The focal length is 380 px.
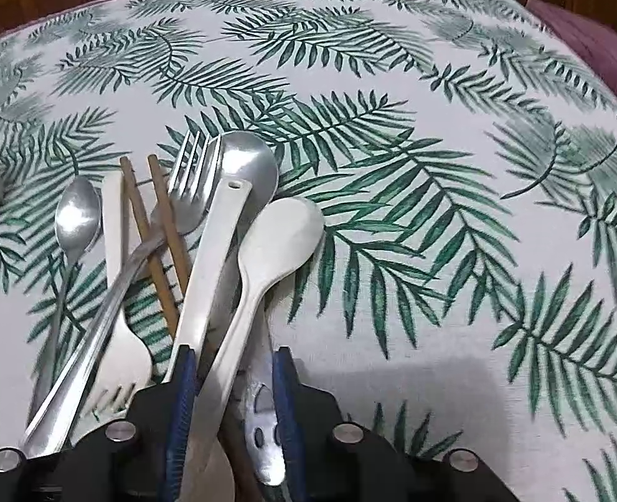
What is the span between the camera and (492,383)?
13.3 cm

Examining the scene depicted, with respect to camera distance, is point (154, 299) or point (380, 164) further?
point (380, 164)

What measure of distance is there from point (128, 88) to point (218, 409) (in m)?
0.274

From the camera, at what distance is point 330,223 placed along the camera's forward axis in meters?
0.180

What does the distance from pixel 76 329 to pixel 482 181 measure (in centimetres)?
22.0

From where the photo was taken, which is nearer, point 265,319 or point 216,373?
point 216,373

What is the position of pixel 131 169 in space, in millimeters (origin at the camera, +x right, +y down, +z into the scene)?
(-103, -49, 205)

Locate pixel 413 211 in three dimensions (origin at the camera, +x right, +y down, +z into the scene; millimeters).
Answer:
(52, -20, 184)

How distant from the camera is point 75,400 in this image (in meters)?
0.125

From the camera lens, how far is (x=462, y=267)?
16.5cm

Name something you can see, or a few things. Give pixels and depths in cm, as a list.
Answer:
- small metal spoon (77, 217): 16.8 cm
- metal fork (192, 181): 18.9 cm
- large metal spoon (254, 162): 18.0 cm
- white fork (117, 331): 14.3 cm
- white ladle handles (229, 368): 12.4 cm

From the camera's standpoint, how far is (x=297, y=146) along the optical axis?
215 millimetres

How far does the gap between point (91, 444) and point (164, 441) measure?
0.055 feet

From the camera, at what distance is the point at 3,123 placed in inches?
10.65

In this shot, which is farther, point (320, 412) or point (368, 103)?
point (368, 103)

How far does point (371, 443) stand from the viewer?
0.077m

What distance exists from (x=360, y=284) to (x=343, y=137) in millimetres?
100

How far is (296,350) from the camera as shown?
0.143 meters
